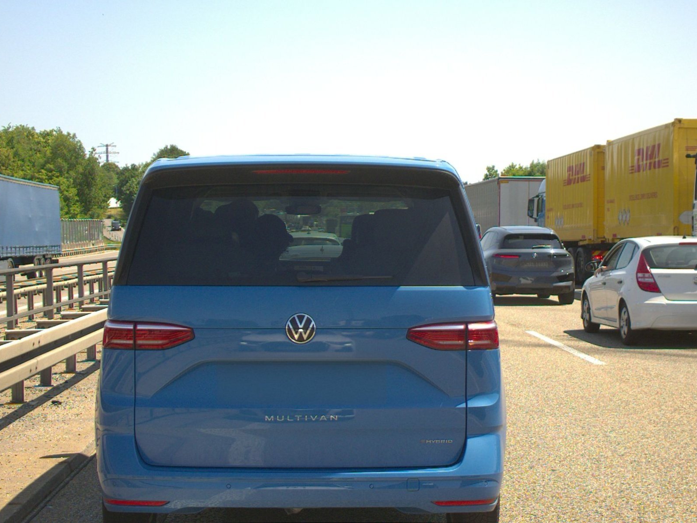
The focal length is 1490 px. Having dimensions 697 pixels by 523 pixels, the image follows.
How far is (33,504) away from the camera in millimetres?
7913

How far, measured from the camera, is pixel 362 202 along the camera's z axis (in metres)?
6.39

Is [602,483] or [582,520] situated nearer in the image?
[582,520]

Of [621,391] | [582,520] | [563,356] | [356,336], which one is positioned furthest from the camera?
[563,356]

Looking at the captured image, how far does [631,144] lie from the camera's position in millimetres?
38687

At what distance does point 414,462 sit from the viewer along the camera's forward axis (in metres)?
6.35

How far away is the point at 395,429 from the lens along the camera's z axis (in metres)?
6.34

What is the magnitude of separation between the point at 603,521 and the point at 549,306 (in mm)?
22817

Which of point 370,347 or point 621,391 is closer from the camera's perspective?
point 370,347

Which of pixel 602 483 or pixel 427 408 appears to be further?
pixel 602 483

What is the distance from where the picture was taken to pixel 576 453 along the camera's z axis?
34.0 ft

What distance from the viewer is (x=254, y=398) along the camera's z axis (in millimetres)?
6341

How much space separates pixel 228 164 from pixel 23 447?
380 centimetres

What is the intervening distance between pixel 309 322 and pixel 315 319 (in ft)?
0.09

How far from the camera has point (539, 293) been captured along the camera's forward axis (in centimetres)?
3220

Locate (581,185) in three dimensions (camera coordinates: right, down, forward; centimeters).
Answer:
(712, -232, 4562)

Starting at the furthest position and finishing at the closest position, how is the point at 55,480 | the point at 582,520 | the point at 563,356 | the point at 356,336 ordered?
the point at 563,356 → the point at 55,480 → the point at 582,520 → the point at 356,336

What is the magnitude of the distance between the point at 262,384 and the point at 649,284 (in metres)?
14.0

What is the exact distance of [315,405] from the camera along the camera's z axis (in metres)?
6.35

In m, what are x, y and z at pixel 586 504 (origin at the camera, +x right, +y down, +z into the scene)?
(1.34, 1.35, 8.40)

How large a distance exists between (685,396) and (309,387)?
832cm

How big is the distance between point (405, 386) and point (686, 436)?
5455 mm

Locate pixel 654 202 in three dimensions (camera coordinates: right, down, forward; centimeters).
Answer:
(741, -143, 3626)
